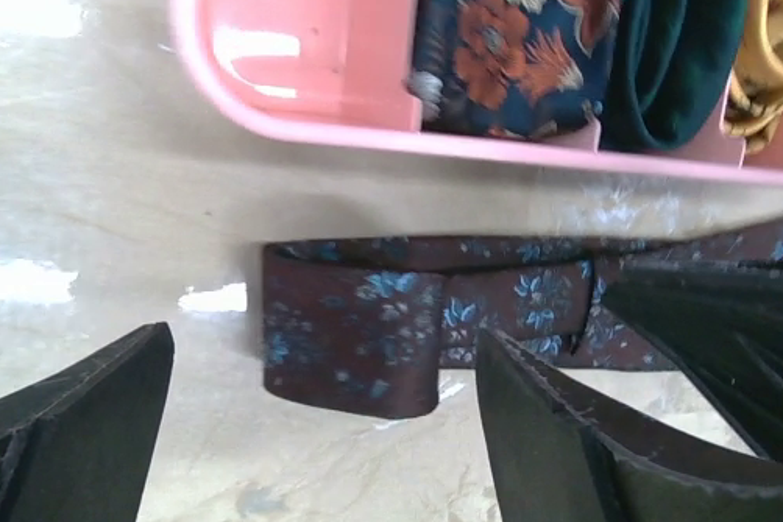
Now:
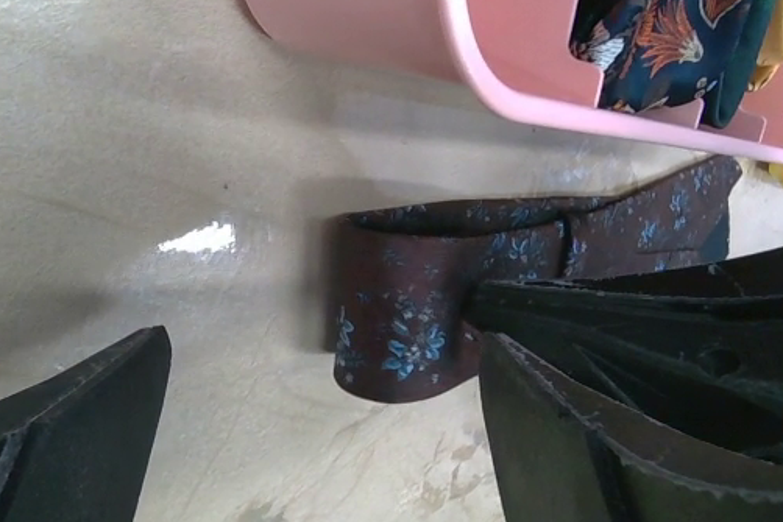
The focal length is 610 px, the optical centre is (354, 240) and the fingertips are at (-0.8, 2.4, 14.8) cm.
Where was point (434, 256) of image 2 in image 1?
[391, 286]
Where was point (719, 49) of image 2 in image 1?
[596, 73]
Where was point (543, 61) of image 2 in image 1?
[371, 97]
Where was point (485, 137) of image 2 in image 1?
[479, 177]
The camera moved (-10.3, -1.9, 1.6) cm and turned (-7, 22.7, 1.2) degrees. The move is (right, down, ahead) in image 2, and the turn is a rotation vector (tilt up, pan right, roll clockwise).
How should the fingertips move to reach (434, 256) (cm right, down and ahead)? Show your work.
Same point in image 1: (391, 286)
Lens distortion: small
With the camera's turn undone = (391, 286) rotated by (7, -22.7, -1.2) degrees = (141, 213)
Parallax in x = 141 - 434 = -293 px
Pixels from centre = 141 - 354 = -213 px
Depth = (focal length × move right - pixels from centre × move ahead) / parallax = (610 × (-10.3) - (-213) × 1.6) / (-293) = (-6283 - (-340.8)) / (-293) = -5942.2 / (-293) = 20.3 cm
Right of the camera = (x - centre x) × depth / focal length = (434 - 354) × 20.3 / 610 = 2.7 cm
Down from the camera = (y - centre y) × depth / focal length = (256 - 240) × 20.3 / 610 = 0.5 cm
Offset = (right, down, depth) - fingertips = (2.7, 0.5, 20.3) - (-0.8, 2.4, 14.8) = (3.5, -1.9, 5.5) cm
If I closed now, would that point be between the fingertips? no
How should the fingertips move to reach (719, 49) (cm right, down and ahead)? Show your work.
Same point in image 1: (596, 73)
Lens distortion: small
With the camera's turn undone = (596, 73) rotated by (7, -22.7, -1.2) degrees = (343, 2)
Parallax in x = 343 - 719 = -376 px
Pixels from centre = 343 - 354 = -11 px
Depth = (focal length × move right - pixels from centre × move ahead) / parallax = (610 × (-10.3) - (-11) × 1.6) / (-376) = (-6283 - (-17.6)) / (-376) = -6265.4 / (-376) = 16.7 cm
Right of the camera ≈ 10.2 cm
Down from the camera ≈ -5.3 cm
Offset = (right, down, depth) - fingertips = (10.2, -5.3, 16.7) - (-0.8, 2.4, 14.8) = (11.0, -7.7, 1.9) cm
If I closed now, would that point be between the fingertips? no
